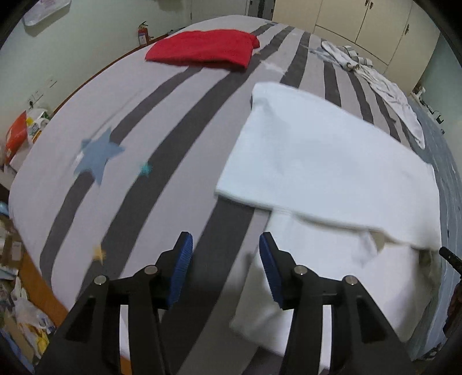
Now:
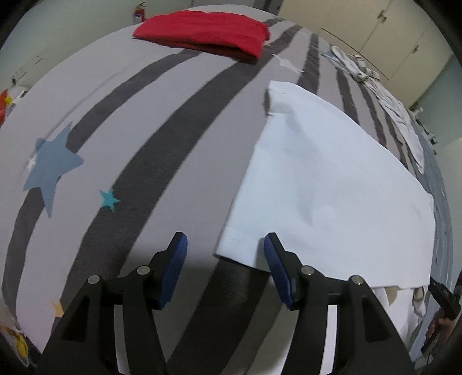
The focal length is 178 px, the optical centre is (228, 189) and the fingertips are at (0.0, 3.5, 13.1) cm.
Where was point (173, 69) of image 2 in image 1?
[181, 84]
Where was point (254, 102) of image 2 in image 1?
[243, 101]
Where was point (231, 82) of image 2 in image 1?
[224, 89]
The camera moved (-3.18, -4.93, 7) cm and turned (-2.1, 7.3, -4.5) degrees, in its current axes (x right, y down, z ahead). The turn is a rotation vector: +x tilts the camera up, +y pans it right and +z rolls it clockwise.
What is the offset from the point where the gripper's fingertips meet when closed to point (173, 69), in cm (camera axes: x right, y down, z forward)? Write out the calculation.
Match in image 1: (181, 84)
Lens distortion: too large to triangulate
Depth: about 20.3 cm
Right of the camera: about -7.9 cm
Down from the camera: about -17.3 cm
From the fingertips = (right, down, depth) - fingertips = (-7.9, -17.3, 20.3) - (0.0, 3.5, 13.1) = (-7.9, -20.8, 7.2) cm
Would the fingertips close on that exact spot? no
